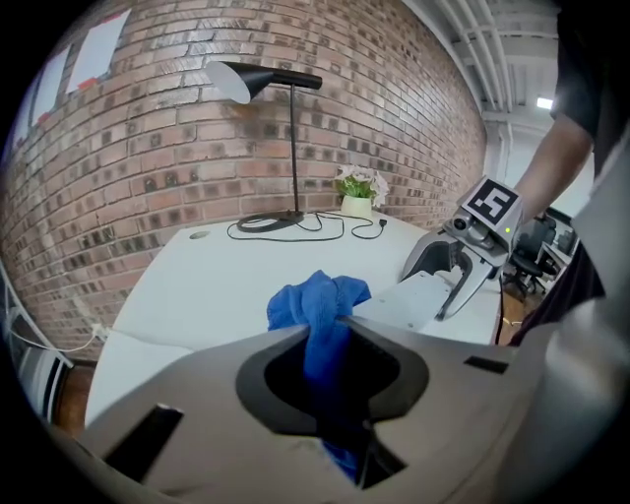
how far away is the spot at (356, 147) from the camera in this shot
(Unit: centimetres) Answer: 55.9cm
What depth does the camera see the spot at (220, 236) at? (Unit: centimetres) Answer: 33.2cm
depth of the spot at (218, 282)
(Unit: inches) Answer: 7.6in
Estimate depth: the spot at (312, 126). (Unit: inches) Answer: 17.4in
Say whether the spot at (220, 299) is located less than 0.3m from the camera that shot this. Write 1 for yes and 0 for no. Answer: 1
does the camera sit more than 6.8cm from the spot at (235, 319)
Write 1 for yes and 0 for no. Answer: 1
